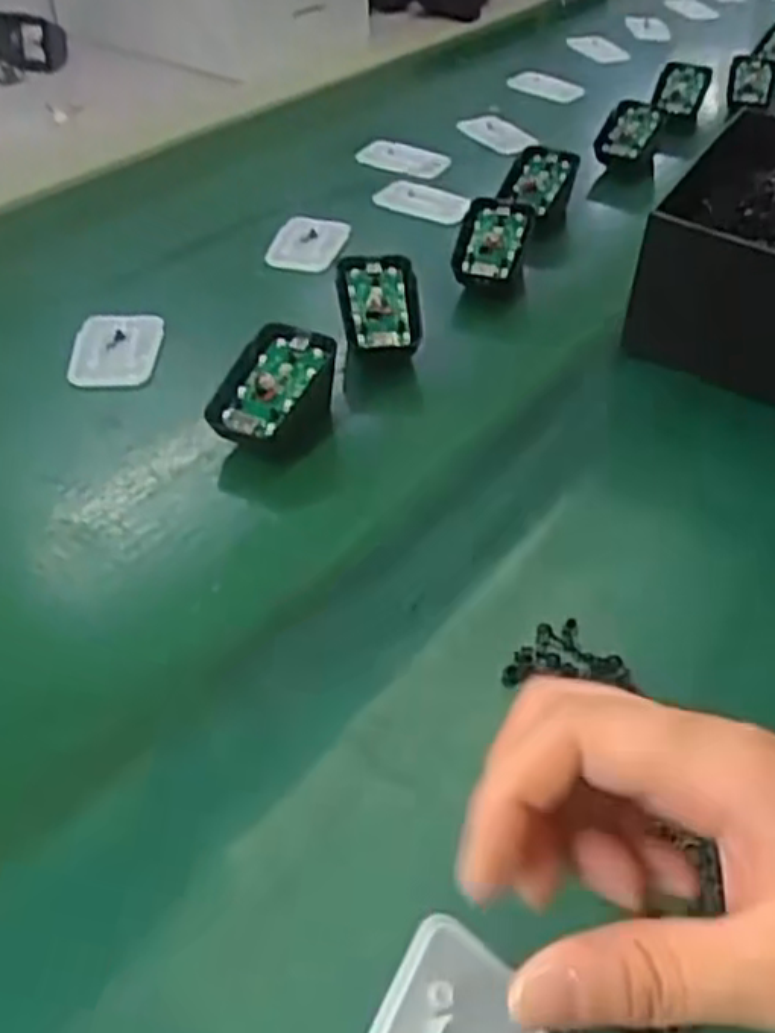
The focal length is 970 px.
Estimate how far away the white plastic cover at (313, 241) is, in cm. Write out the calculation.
Endpoints: (269, 245), (344, 245)
Actual span ≈ 5.0 cm
Span in pixels = 344 - 269 = 75 px
Distance from the camera = focal length × actual span / span in pixels = 970 × 5.0 / 75 = 64.7 cm
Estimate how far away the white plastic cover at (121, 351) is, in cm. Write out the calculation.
Endpoints: (71, 350), (160, 350)
Actual span ≈ 4.9 cm
Span in pixels = 160 - 71 = 89 px
Distance from the camera = focal length × actual span / span in pixels = 970 × 4.9 / 89 = 53.4 cm
